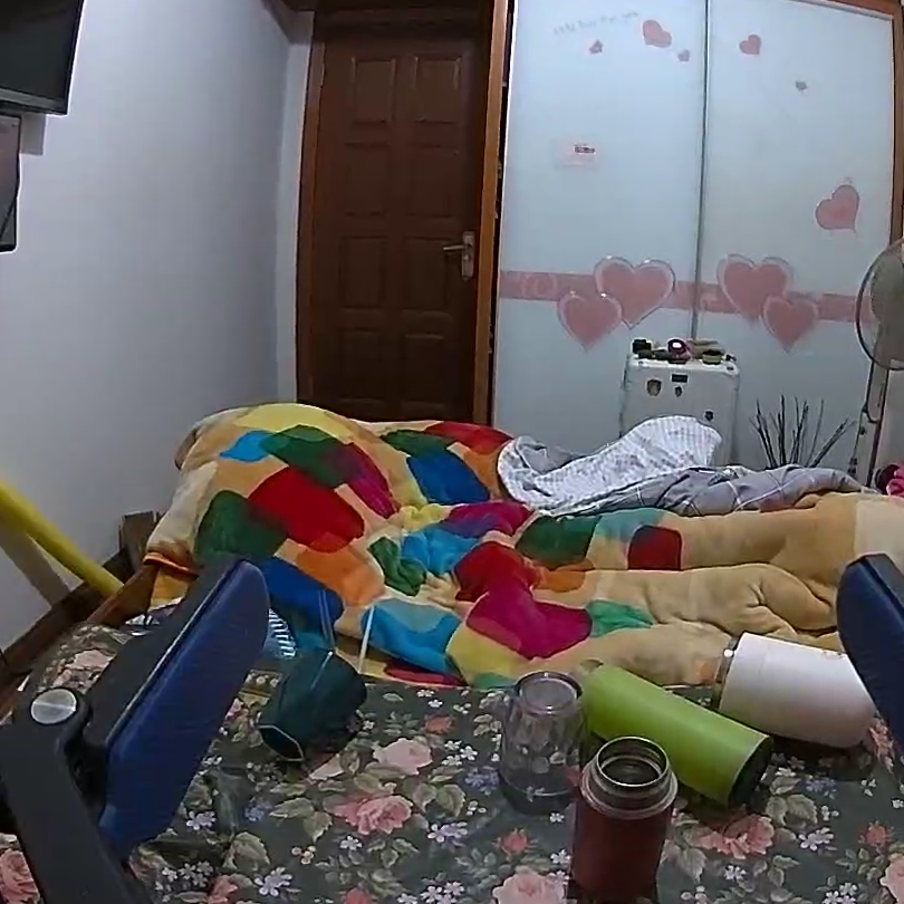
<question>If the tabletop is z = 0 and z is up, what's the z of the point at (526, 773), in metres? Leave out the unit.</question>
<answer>0.020</answer>
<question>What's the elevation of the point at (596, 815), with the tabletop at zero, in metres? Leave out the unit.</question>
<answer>0.099</answer>
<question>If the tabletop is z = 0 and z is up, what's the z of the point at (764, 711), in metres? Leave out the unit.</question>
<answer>0.048</answer>
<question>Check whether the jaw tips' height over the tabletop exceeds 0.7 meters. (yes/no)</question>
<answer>No</answer>
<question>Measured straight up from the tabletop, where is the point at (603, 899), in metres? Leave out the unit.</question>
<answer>0.000</answer>
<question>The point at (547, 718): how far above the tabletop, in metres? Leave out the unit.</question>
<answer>0.078</answer>
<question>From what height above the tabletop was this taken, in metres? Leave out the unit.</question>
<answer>0.429</answer>
